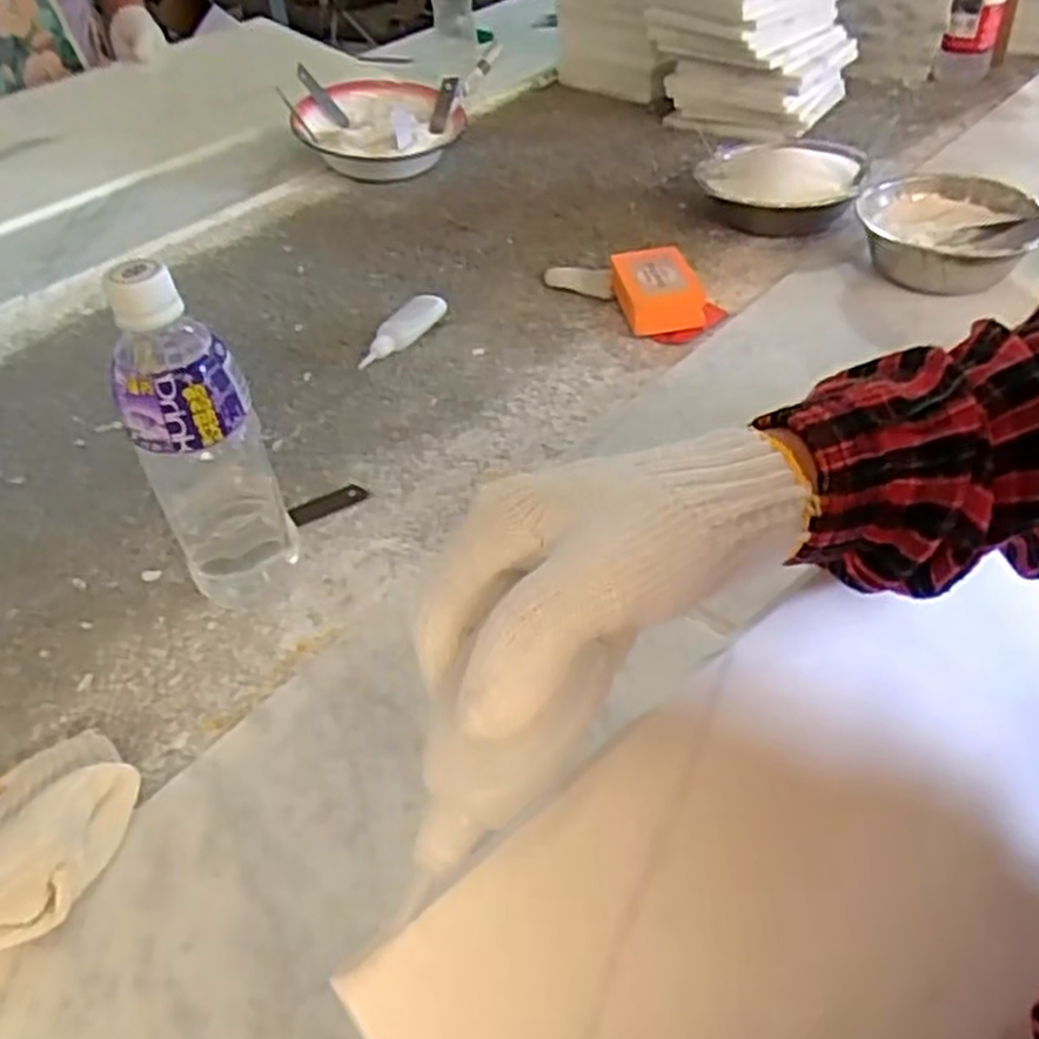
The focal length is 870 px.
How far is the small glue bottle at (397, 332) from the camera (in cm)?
73.0
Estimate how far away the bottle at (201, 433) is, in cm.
48.4
